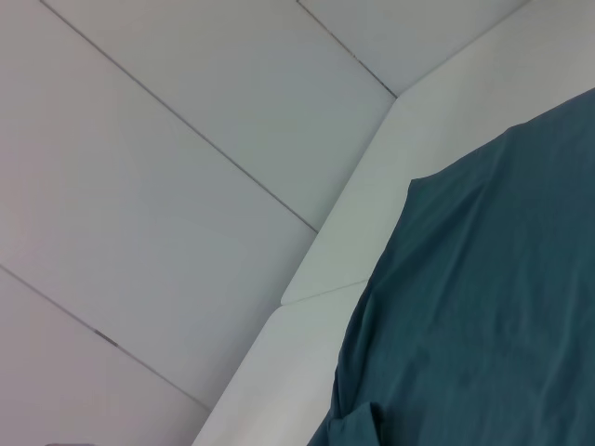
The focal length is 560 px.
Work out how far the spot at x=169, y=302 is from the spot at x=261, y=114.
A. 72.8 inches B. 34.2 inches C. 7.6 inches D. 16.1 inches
D. 16.1 inches
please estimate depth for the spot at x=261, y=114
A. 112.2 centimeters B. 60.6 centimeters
A. 112.2 centimeters
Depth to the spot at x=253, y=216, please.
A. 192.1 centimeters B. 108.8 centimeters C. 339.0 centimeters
B. 108.8 centimeters
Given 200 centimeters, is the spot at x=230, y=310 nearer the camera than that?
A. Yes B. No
A. Yes
